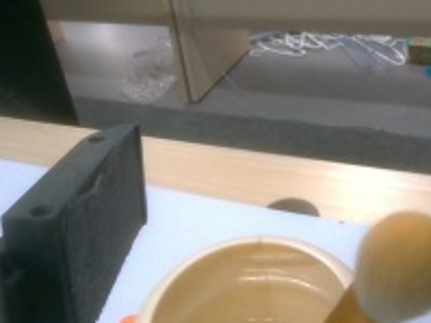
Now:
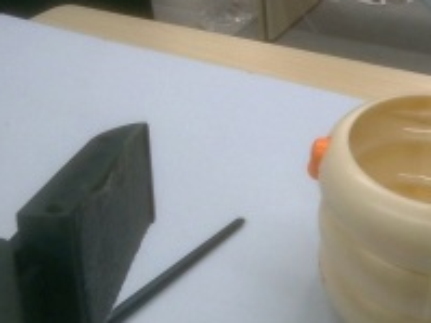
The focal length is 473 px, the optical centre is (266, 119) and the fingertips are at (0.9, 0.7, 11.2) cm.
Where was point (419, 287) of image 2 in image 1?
out of view
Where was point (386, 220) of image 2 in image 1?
out of view
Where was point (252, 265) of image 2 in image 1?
out of view
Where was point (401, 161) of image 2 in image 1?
[252, 303]
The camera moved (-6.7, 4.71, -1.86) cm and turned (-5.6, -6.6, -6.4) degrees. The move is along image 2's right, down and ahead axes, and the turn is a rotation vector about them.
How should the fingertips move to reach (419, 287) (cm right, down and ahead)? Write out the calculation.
Same point in image 1: out of view, so can't triangulate
Estimated depth ≈ 19.6 cm
Right of the camera = (x − centre x) × depth / focal length = (419 − 266) × 19.6 / 473 = 6.3 cm
Down from the camera = (y − centre y) × depth / focal length = (287 − 119) × 19.6 / 473 = 7.0 cm
From the fingertips = (right, down, depth) − fingertips = (6.3, 7.0, 19.6) − (0.9, 0.7, 11.2) = (5.4, 6.3, 8.4) cm
If I closed now, would that point be between the fingertips? no
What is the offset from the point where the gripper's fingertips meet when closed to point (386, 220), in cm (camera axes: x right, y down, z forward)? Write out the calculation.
Same point in image 1: out of view, so can't triangulate
Estimated depth ≈ 18.5 cm
Right of the camera = (x − centre x) × depth / focal length = (386 − 266) × 18.5 / 473 = 4.7 cm
Down from the camera = (y − centre y) × depth / focal length = (220 − 119) × 18.5 / 473 = 4.0 cm
From the fingertips = (right, down, depth) − fingertips = (4.7, 4.0, 18.5) − (0.9, 0.7, 11.2) = (3.8, 3.3, 7.3) cm
If I closed now, would that point be between the fingertips? no
